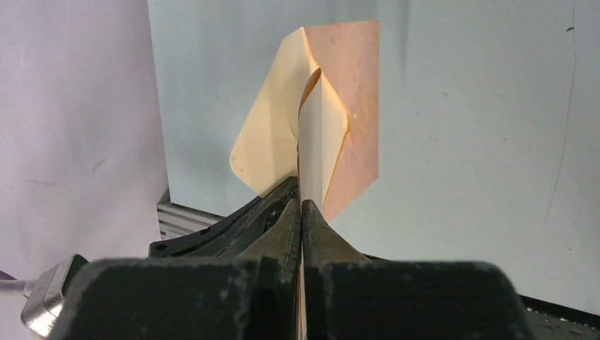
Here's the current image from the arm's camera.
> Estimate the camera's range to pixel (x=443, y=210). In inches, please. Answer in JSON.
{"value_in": 15.8}
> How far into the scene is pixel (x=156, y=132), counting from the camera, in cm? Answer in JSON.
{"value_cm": 69.2}
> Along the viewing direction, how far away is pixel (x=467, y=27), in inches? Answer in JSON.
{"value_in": 13.4}
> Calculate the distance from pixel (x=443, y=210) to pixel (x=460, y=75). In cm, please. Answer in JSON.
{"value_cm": 17.0}
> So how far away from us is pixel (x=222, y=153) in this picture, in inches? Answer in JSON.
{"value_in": 22.8}
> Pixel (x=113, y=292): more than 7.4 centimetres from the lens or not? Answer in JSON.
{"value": false}
